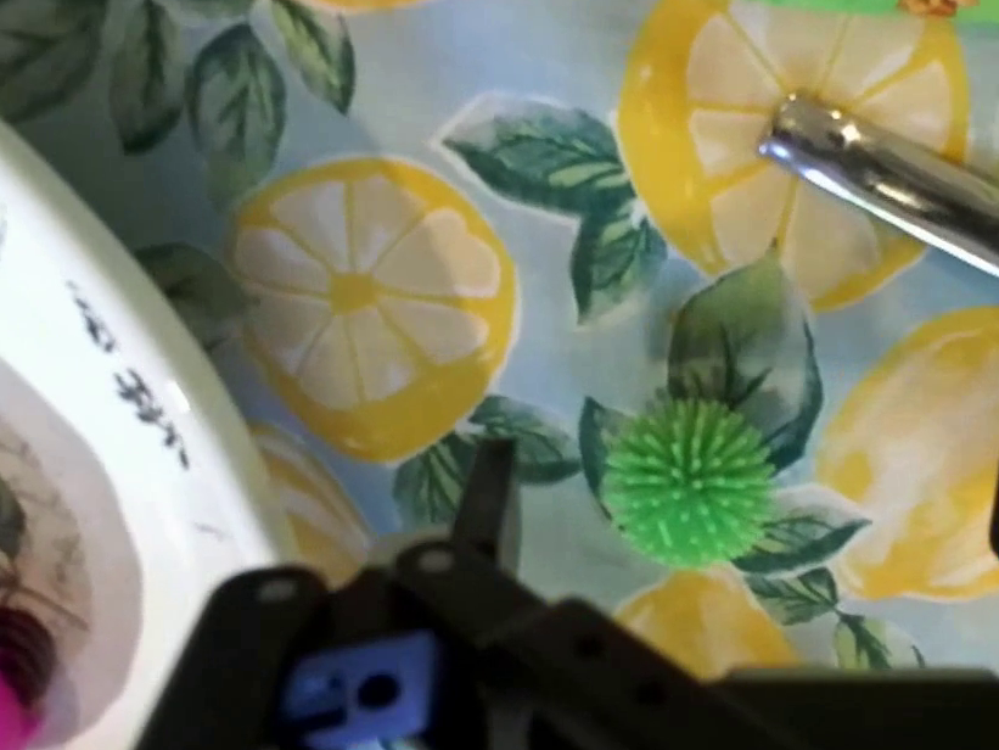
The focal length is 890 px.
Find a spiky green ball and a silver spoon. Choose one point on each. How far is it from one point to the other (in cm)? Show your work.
Spiky green ball: at (685, 483), depth ≈ 19.3 cm
Silver spoon: at (875, 169), depth ≈ 18.9 cm
Difference in the image plane ≈ 7.8 cm
Depth difference = 19.3 − 18.9 = 0.4 cm
Straight-line distance = √(difference in the image plane² + depth difference²) = √(7.8² + 0.4²) = 7.8 cm
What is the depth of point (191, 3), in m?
0.208
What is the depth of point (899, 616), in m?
0.225
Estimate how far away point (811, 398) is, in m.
0.210
